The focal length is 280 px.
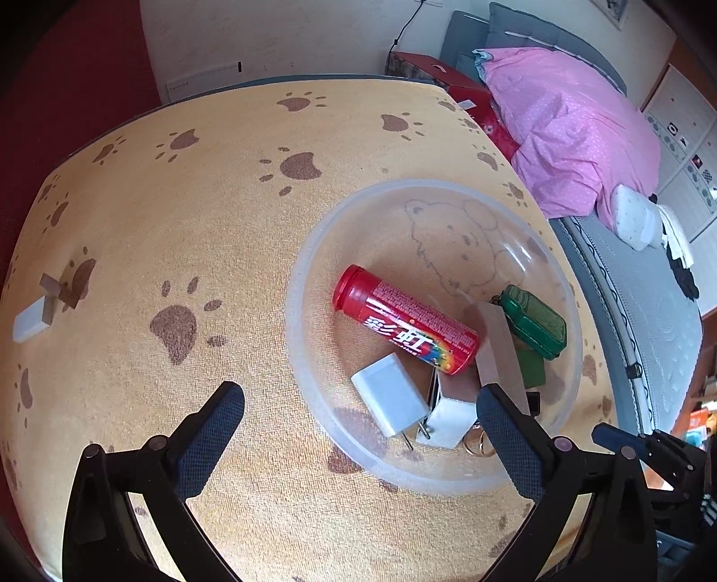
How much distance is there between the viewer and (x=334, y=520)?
0.14 metres

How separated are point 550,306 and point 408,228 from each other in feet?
0.49

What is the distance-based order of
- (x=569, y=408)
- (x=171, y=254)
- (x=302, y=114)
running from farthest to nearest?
(x=302, y=114), (x=171, y=254), (x=569, y=408)

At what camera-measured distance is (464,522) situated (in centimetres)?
14.0

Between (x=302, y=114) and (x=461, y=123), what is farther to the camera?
(x=461, y=123)

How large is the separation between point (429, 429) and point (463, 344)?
5.6 cm

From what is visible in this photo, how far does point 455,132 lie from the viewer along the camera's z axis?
299 millimetres

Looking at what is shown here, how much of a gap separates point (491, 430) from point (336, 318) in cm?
12.2

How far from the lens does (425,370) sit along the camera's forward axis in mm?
180

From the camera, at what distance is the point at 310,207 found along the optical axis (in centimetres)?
21.5

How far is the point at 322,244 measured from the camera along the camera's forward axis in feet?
0.55

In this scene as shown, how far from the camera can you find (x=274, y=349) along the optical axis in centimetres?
17.1

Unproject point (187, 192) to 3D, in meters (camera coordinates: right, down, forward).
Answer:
(-0.161, -0.105, 0.208)

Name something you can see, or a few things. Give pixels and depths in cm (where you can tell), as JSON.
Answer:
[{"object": "white block", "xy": [30, 320]}, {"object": "red candy tube", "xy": [406, 332], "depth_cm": 15.4}, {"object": "green tin", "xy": [533, 320], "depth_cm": 16.7}, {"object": "light wooden block", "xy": [500, 354], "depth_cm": 15.5}, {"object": "dark brown block", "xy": [56, 291]}, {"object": "clear plastic bowl", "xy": [309, 251]}]

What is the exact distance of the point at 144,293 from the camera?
0.17 metres

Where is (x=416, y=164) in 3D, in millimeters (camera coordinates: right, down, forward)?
(60, -144, 255)

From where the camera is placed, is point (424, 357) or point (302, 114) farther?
point (302, 114)

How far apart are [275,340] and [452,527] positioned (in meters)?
0.18
